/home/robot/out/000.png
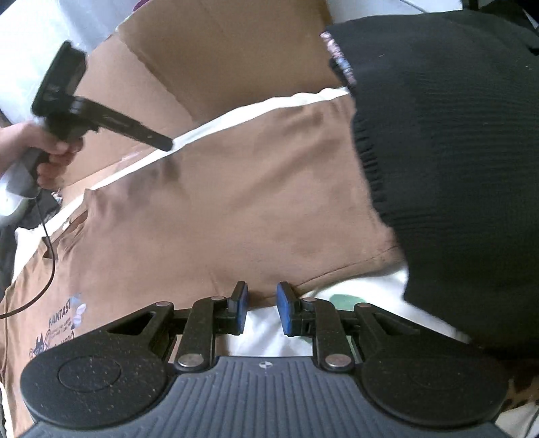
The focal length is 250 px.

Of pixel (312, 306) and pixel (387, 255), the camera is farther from pixel (387, 255).
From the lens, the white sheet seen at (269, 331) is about 139 millimeters away.
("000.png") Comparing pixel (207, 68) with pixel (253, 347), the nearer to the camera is pixel (253, 347).
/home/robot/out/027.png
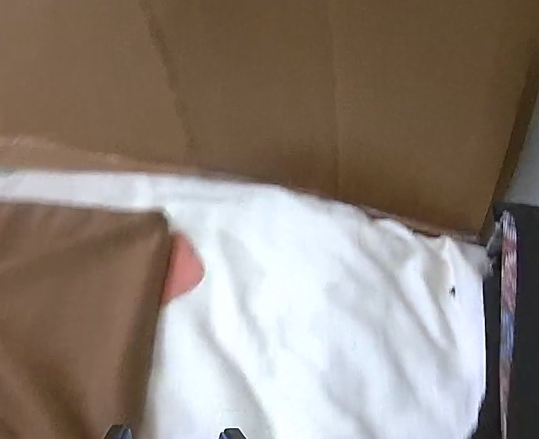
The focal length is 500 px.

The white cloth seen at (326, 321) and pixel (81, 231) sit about 181 millimeters from each other.
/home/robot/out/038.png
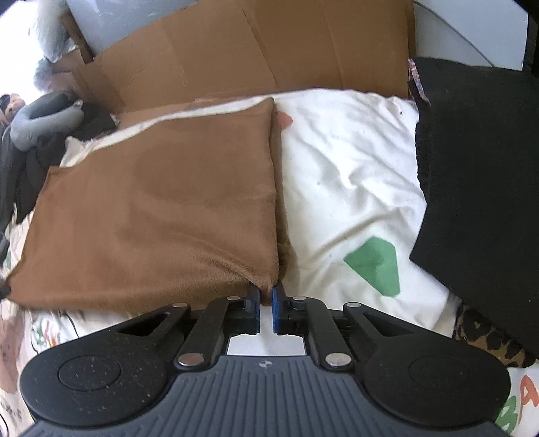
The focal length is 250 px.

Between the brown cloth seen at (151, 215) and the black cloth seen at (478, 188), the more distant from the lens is the brown cloth.
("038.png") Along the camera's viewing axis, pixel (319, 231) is 229 millimeters out.
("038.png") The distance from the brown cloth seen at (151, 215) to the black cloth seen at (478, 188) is 333 millimeters.
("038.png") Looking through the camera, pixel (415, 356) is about 53 millimeters away.
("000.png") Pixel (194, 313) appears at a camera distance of 85 millimeters.
